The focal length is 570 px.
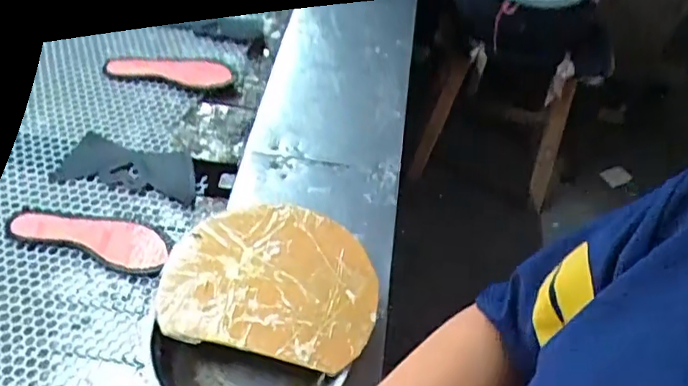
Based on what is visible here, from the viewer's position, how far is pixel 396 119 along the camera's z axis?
0.96 metres

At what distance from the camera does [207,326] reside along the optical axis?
0.61 meters

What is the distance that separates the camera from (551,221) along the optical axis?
164.8 centimetres

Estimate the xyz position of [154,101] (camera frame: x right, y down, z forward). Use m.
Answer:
(-0.324, -0.156, 0.975)

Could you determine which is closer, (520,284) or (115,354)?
(520,284)

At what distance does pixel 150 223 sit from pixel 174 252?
0.17 m

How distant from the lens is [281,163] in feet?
2.87

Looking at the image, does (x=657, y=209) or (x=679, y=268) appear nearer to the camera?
(x=679, y=268)

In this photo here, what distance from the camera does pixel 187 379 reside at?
24.84 inches

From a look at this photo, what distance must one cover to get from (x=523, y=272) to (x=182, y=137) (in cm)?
67.8

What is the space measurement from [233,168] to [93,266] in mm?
249

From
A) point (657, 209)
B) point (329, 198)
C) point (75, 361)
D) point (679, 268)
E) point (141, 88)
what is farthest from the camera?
point (141, 88)

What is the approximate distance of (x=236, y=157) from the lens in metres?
0.90

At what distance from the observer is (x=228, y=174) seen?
0.88 metres

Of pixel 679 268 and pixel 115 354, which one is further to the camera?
pixel 115 354

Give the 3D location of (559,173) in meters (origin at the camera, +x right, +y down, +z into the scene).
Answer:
(0.631, -0.056, 1.669)

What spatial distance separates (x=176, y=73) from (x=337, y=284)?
564mm

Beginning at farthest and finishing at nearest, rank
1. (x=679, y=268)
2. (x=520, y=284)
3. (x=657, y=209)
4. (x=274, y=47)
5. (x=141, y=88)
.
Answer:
(x=274, y=47)
(x=141, y=88)
(x=520, y=284)
(x=657, y=209)
(x=679, y=268)

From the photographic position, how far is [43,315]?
717mm

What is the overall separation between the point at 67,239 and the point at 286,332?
360mm

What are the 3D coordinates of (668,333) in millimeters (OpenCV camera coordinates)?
(129, 56, 227)

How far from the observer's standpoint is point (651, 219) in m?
0.28

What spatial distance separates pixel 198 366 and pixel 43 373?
18.9cm
